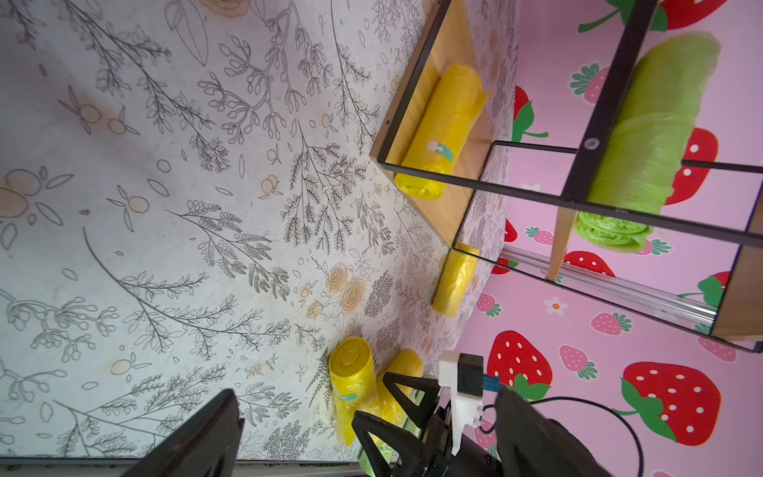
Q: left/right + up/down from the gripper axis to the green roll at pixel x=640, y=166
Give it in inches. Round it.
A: Right 8 inches, up 2 inches
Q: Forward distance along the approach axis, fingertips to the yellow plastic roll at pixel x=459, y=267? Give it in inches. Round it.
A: 14 inches
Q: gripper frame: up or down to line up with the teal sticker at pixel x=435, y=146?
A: Up
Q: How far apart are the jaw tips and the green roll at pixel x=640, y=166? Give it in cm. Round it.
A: 25 centimeters
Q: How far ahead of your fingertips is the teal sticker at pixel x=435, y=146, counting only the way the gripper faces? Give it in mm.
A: 212 millimeters
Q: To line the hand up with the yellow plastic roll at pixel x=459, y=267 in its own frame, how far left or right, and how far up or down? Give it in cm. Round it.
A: Right 16 centimeters, down 16 centimeters
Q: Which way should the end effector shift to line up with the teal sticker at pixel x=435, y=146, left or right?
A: Right
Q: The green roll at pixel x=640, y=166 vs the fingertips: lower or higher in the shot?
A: Higher
